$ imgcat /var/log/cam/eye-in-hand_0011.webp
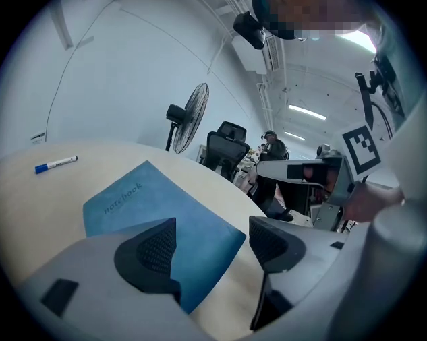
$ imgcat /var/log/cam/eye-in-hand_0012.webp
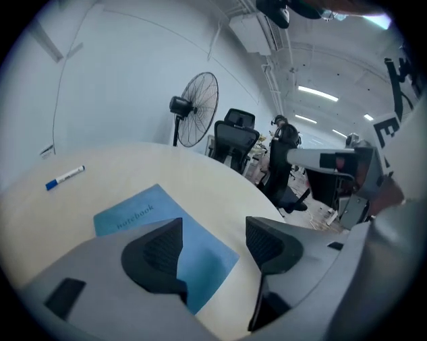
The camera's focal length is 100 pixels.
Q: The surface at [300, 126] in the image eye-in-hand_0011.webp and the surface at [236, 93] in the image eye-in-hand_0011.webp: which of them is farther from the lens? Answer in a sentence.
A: Of the surface at [300, 126] in the image eye-in-hand_0011.webp and the surface at [236, 93] in the image eye-in-hand_0011.webp, the more distant from the viewpoint is the surface at [300, 126] in the image eye-in-hand_0011.webp.
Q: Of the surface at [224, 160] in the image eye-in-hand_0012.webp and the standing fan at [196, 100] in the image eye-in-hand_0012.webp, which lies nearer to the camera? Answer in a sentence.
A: Checking the surface at [224, 160] in the image eye-in-hand_0012.webp against the standing fan at [196, 100] in the image eye-in-hand_0012.webp, the one with less depth is the standing fan at [196, 100] in the image eye-in-hand_0012.webp.
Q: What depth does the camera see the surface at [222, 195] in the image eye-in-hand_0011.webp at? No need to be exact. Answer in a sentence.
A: The camera is separated from the surface at [222, 195] in the image eye-in-hand_0011.webp by 0.4m.
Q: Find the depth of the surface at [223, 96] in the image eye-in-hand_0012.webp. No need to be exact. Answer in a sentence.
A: The distance between the lens and the surface at [223, 96] in the image eye-in-hand_0012.webp is 1.9m.
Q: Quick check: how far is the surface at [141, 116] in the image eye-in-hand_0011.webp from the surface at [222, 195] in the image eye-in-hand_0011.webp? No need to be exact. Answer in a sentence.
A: Between the surface at [141, 116] in the image eye-in-hand_0011.webp and the surface at [222, 195] in the image eye-in-hand_0011.webp, the distance is 1.4m.
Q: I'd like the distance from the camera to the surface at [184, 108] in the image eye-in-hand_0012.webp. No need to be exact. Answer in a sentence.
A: From where the picture was taken, the surface at [184, 108] in the image eye-in-hand_0012.webp is about 0.9m away.
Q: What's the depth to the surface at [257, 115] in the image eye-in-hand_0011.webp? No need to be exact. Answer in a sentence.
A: Along the camera's viewing axis, the surface at [257, 115] in the image eye-in-hand_0011.webp is 4.2m out.
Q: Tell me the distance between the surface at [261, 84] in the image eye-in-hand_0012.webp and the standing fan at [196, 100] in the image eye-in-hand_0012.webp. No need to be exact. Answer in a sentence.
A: The standing fan at [196, 100] in the image eye-in-hand_0012.webp lies at a distance from the surface at [261, 84] in the image eye-in-hand_0012.webp of about 3.8m.
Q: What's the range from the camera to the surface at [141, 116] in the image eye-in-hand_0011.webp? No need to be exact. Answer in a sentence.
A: The camera sees the surface at [141, 116] in the image eye-in-hand_0011.webp at a depth of 1.1m.
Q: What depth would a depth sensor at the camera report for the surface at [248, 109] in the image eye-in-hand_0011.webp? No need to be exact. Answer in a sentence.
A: The range from the camera to the surface at [248, 109] in the image eye-in-hand_0011.webp is 3.3m.
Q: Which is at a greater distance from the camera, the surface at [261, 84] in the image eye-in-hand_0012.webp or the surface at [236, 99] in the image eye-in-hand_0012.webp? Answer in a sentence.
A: Depth comparison of the surface at [261, 84] in the image eye-in-hand_0012.webp and the surface at [236, 99] in the image eye-in-hand_0012.webp: the farther is the surface at [261, 84] in the image eye-in-hand_0012.webp.
